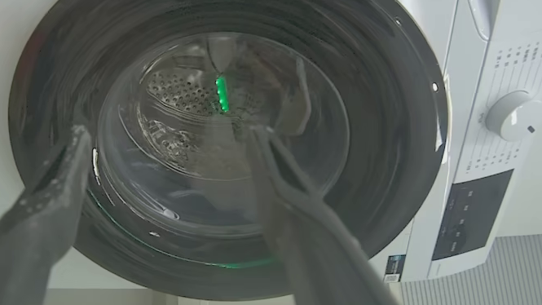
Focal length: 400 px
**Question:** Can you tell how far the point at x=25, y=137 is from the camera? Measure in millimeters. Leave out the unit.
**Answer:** 428

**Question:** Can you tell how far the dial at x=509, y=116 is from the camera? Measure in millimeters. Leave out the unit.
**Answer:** 529

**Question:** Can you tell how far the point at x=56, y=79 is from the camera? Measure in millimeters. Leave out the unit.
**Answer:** 393

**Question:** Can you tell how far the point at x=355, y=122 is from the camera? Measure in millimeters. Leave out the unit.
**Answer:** 479

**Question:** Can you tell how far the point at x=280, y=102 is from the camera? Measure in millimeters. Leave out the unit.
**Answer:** 502

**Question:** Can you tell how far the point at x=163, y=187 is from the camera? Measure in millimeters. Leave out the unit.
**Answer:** 563

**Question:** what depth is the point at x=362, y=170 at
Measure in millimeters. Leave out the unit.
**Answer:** 512

